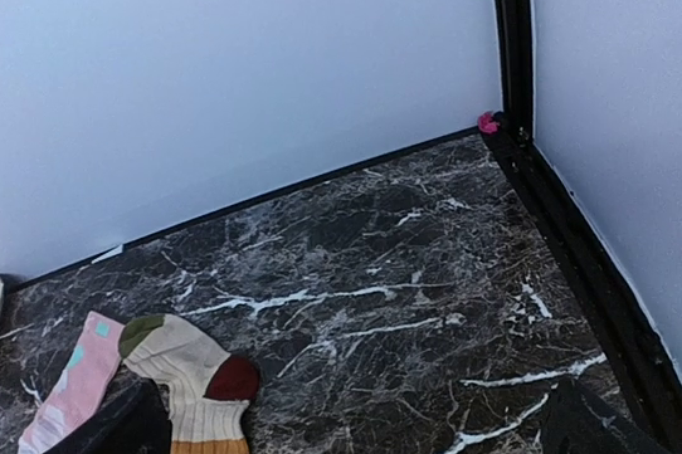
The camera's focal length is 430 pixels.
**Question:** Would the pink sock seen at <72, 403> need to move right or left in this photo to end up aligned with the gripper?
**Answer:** right

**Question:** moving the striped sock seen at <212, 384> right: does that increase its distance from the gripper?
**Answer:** No

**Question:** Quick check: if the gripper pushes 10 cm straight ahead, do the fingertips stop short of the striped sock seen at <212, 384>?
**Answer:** Yes

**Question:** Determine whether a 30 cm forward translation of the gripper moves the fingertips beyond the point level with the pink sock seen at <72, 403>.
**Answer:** Yes

